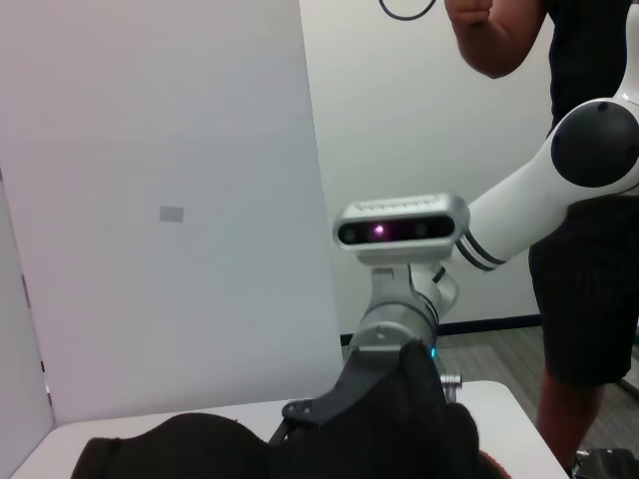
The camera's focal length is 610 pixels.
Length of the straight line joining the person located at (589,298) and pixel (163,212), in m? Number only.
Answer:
0.817
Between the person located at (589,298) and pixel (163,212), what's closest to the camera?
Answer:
pixel (163,212)
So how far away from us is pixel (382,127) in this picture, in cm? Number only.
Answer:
238.1
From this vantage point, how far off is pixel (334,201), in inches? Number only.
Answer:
96.9
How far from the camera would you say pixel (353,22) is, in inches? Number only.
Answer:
89.3
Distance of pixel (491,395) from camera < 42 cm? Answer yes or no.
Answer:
no
